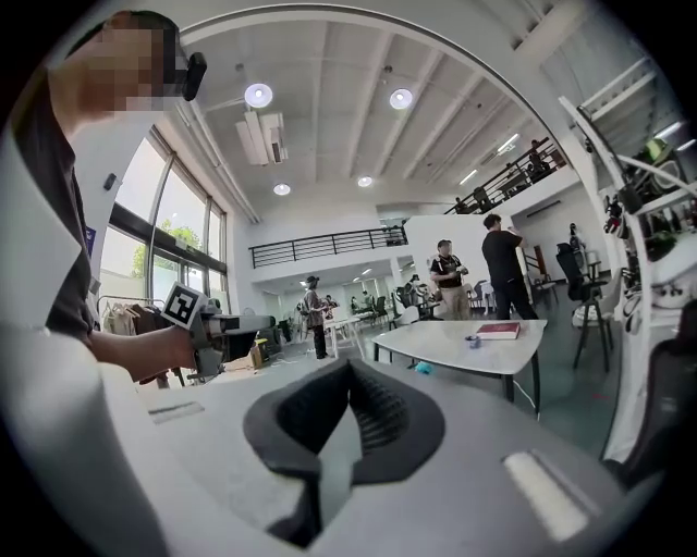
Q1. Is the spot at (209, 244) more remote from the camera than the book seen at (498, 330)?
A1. Yes

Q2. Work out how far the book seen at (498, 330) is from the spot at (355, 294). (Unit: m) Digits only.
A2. 7.50

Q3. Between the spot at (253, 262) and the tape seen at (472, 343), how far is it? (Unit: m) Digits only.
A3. 6.56

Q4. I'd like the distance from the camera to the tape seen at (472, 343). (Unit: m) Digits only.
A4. 0.71

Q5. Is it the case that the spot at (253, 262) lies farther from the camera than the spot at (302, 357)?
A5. Yes

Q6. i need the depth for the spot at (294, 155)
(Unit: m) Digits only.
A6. 4.79

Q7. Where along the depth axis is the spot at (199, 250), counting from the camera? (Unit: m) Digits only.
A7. 3.15

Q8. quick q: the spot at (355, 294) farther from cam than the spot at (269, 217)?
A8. Yes

